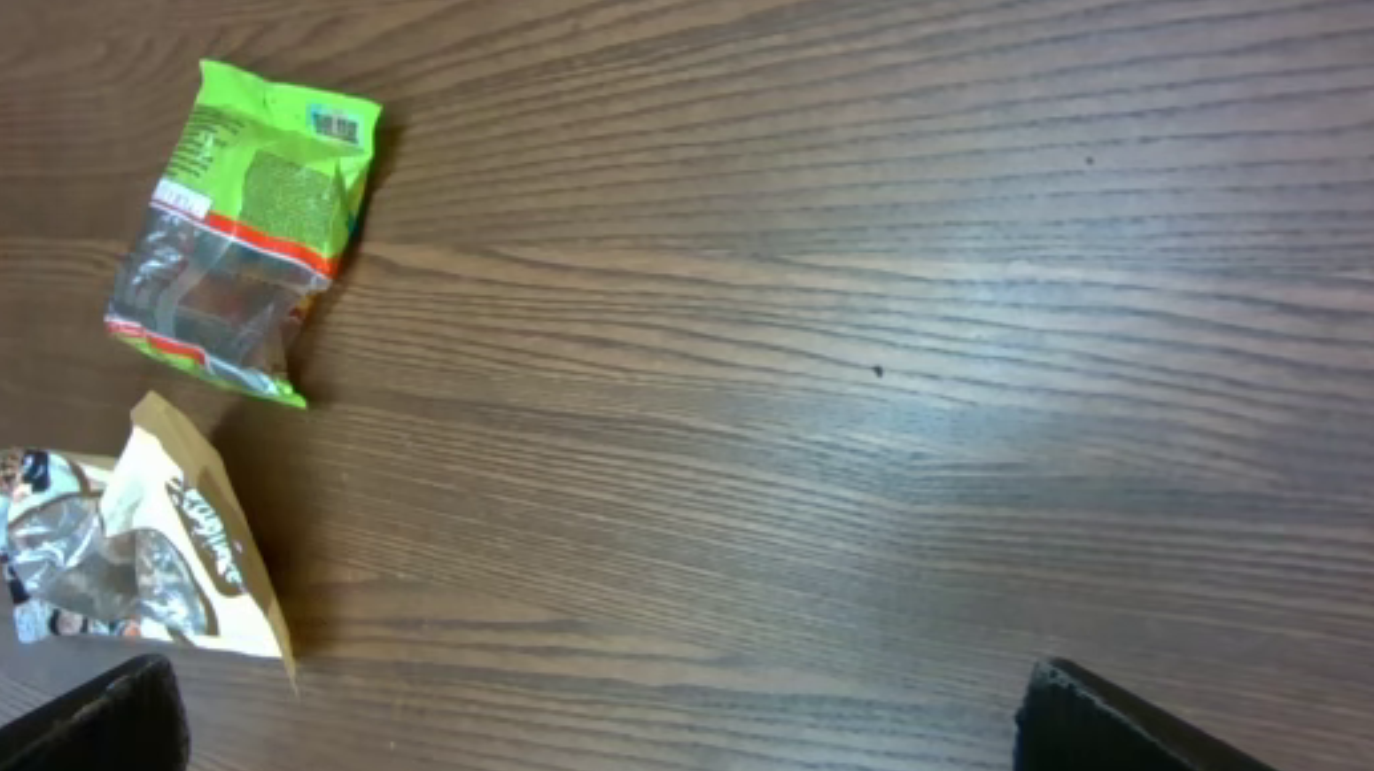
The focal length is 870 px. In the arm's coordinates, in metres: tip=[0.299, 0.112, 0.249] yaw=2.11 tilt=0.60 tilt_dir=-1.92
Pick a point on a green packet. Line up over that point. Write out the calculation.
Green packet: pixel (227, 269)
Where the gripper would land: (865, 495)
Gap right in the picture ≈ -0.306 m
Gap up in the picture ≈ 0.102 m
Picture right, in the arm's axes = (cos(yaw), sin(yaw)) = (cos(2.11), sin(2.11)) = (-0.513, 0.858)
Picture up, in the arm's axes = (-sin(yaw), cos(yaw)) = (-0.858, -0.513)
Move = gap right · picture right + gap up · picture up = -0.306 · (-0.513, 0.858) + 0.102 · (-0.858, -0.513) = (0.069, -0.315) m
Goal = tip + move = (0.299, 0.112) + (0.069, -0.315) = (0.368, -0.203) m
Length of the move = √(0.069² + (-0.315)²) = 0.322 m
Lined up before moving (within 0.02 m)? 0.322 ≥ 0.02, so no
